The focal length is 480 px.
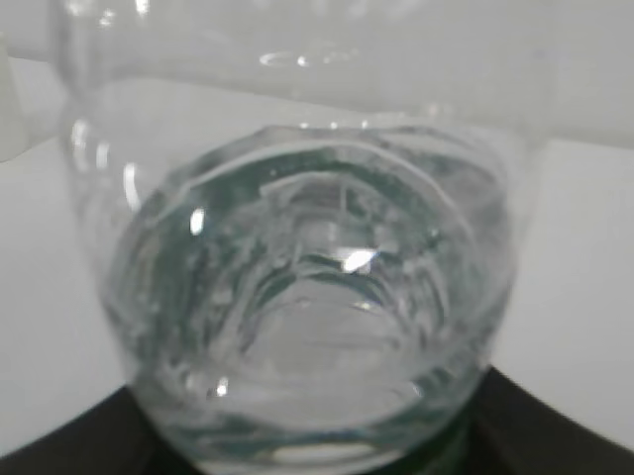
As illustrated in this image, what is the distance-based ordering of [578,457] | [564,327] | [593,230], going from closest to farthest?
[578,457] → [564,327] → [593,230]

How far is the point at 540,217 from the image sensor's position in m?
0.287

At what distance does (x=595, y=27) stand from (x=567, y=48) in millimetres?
21

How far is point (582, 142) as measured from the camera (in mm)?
362

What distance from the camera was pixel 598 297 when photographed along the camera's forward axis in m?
0.232

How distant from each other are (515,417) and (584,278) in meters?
0.200

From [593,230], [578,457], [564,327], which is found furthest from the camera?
[593,230]

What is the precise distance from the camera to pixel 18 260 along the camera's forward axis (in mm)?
276

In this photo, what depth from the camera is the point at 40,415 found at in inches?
7.65

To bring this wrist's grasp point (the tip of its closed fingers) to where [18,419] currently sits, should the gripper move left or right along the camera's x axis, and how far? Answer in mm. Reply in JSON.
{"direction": "left", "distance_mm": 118}

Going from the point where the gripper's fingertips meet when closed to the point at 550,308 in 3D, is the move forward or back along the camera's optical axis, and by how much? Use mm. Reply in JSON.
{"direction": "forward", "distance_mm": 107}

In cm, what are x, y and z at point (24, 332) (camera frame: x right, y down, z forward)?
(-14.0, 5.3, 23.2)

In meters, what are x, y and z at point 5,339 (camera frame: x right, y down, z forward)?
(-0.146, 0.056, 0.228)

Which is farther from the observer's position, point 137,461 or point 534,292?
point 534,292

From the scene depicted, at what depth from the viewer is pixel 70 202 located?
319mm

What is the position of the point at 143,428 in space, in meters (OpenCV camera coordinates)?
(-0.025, 0.030, 0.069)

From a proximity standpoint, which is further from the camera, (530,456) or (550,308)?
(550,308)

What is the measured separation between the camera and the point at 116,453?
6.3cm

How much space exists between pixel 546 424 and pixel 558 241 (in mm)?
221

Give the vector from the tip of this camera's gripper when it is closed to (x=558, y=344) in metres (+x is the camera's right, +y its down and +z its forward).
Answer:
(0.104, 0.028, 0.089)

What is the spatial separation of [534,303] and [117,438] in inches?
8.23

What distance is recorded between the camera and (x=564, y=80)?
34.9cm

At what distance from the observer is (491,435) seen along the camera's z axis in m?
0.067

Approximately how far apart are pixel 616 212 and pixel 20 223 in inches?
14.24

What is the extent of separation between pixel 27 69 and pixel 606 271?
2.008ft

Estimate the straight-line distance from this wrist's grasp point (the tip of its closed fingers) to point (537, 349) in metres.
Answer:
0.132
